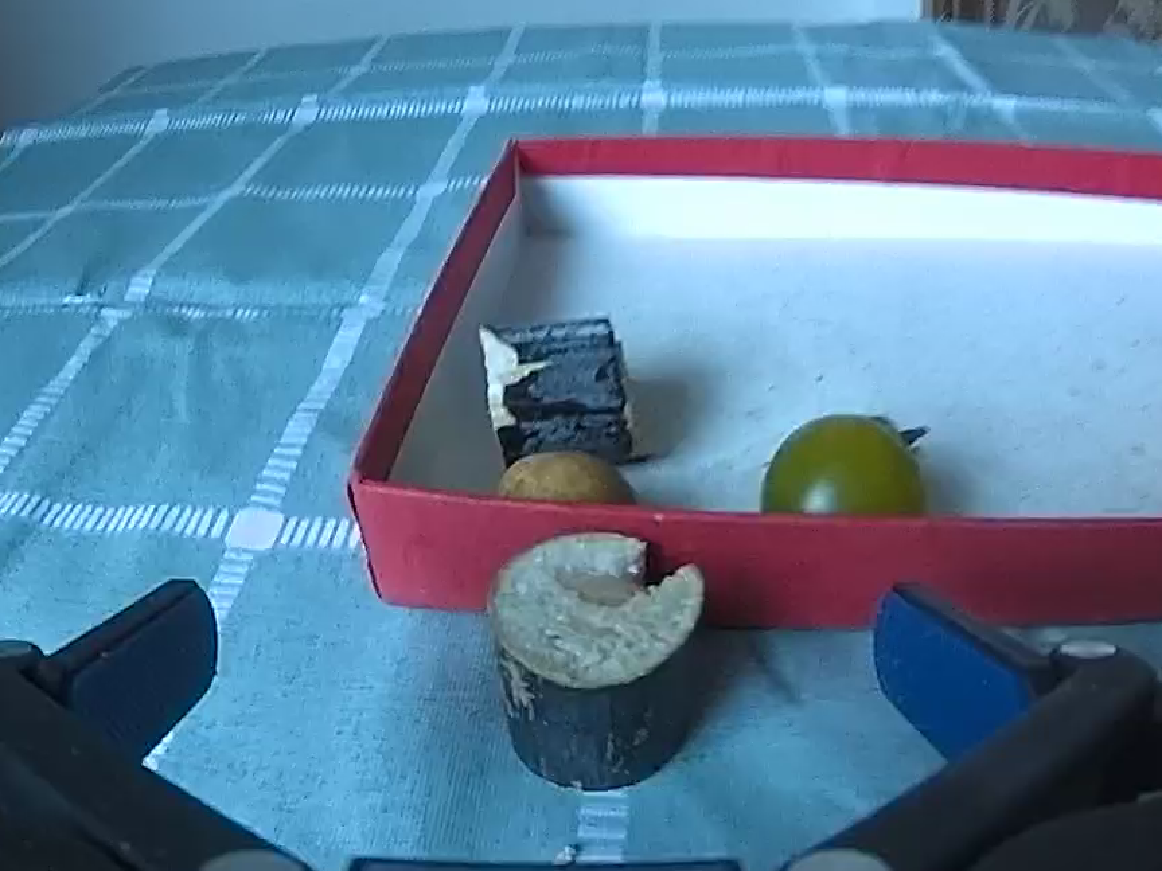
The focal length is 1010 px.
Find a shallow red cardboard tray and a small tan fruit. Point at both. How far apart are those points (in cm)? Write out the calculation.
Shallow red cardboard tray: at (780, 571), depth ≈ 18.2 cm
Small tan fruit: at (549, 473), depth ≈ 19.6 cm
Difference across the image ≈ 4.7 cm
Depth difference = 19.6 - 18.2 = 1.4 cm
Total distance = √(difference across the image² + depth difference²) = √(4.7² + 1.4²) = 4.9 cm
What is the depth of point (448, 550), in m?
0.193
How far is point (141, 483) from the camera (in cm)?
25.3
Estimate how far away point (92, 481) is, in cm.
25.5
